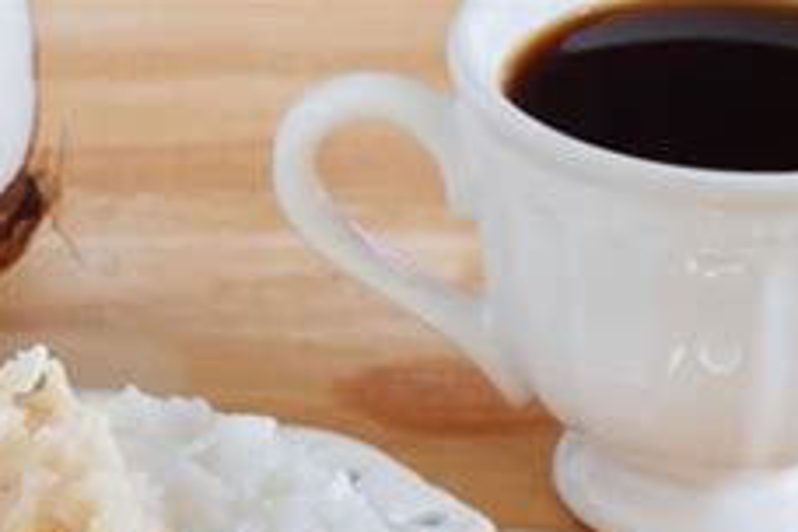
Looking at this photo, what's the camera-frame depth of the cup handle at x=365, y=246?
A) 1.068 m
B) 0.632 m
B
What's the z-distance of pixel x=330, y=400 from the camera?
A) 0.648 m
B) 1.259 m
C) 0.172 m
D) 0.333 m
A
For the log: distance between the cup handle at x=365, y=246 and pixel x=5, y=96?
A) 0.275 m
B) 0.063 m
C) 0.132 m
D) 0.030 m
B
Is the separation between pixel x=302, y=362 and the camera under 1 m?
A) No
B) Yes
B
